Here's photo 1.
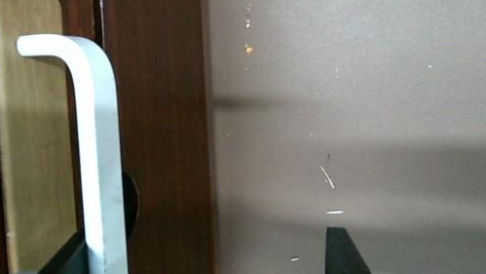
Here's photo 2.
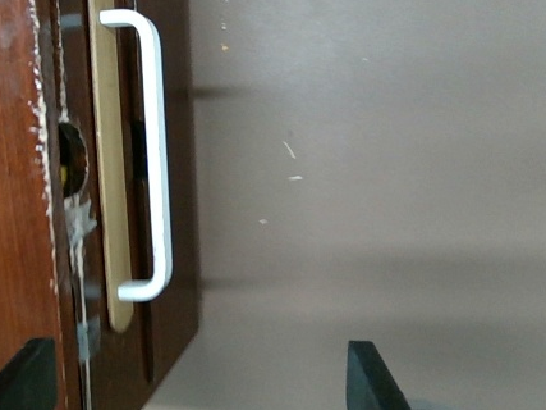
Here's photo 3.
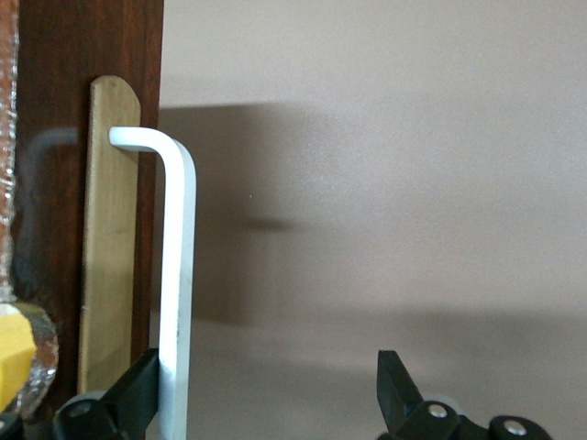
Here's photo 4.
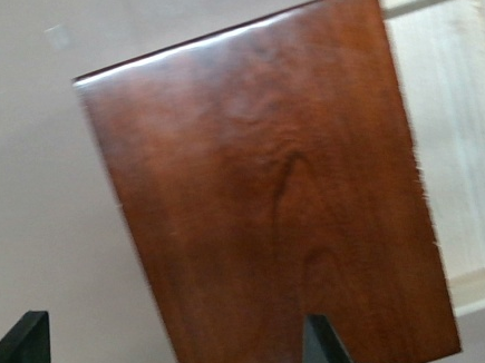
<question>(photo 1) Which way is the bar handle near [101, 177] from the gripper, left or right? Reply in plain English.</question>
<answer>The answer is left.</answer>
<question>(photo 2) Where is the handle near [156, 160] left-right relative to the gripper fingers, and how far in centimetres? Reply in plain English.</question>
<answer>3.3 centimetres left, roughly.</answer>
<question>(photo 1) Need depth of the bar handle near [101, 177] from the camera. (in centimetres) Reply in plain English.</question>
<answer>Around 13.0 centimetres.</answer>
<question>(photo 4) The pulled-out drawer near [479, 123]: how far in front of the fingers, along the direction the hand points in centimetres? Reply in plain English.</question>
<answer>Approx. 29.6 centimetres.</answer>
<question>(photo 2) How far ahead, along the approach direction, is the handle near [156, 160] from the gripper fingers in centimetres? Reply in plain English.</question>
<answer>Around 11.6 centimetres forward.</answer>
